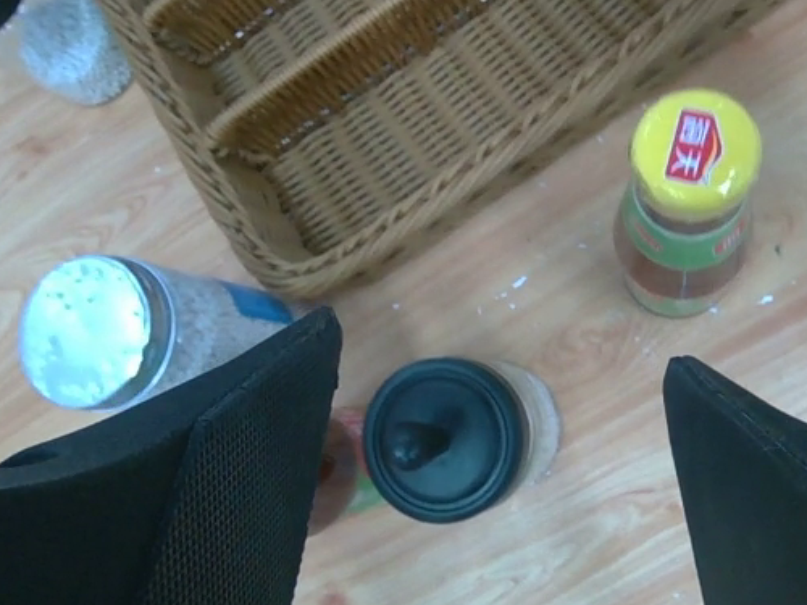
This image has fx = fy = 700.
Of the two candidates, the yellow-capped sauce bottle located at column 685, row 199 and the black-lidded jar located at column 446, row 438, the one nearest the TCP is the yellow-capped sauce bottle.
Only counting the approach direction, the wicker tray located at column 289, row 231 is forward of the fingertip plane by 18.1 cm.
To reach the wicker tray located at column 289, row 231, the hand has to go left.
Aligning the TCP with the silver-lidded shaker located at column 96, row 331 requires a shift to the left.
